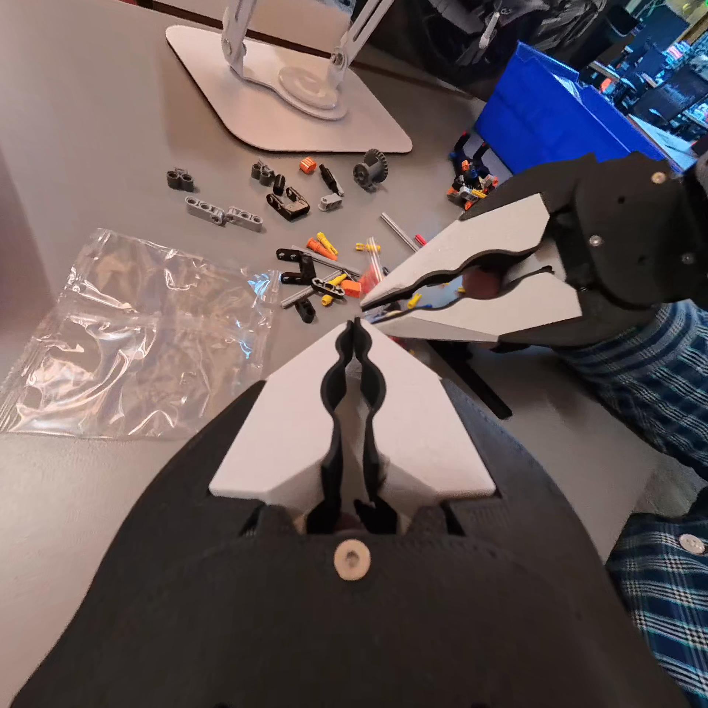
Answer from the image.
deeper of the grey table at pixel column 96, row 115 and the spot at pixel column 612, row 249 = grey table at pixel column 96, row 115
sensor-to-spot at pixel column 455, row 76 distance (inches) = 21.0
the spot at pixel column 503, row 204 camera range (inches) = 5.8
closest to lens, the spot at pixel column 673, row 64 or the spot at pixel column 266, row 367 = spot at pixel column 266, row 367
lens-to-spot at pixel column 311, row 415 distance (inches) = 3.2
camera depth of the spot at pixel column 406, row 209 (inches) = 11.7
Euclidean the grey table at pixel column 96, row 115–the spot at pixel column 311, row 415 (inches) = 10.4
